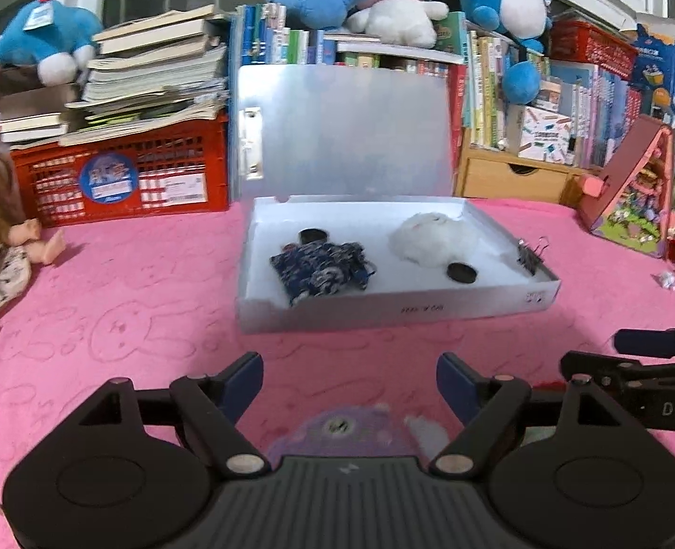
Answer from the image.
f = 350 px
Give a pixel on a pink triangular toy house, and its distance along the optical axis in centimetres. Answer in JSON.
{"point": [635, 192], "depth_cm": 44.2}
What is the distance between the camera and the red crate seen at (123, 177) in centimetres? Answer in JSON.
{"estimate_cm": 43.4}
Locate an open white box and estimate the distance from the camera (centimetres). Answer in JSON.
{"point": [399, 310], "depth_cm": 27.5}
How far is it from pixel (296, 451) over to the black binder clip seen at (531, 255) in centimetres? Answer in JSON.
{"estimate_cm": 30.7}
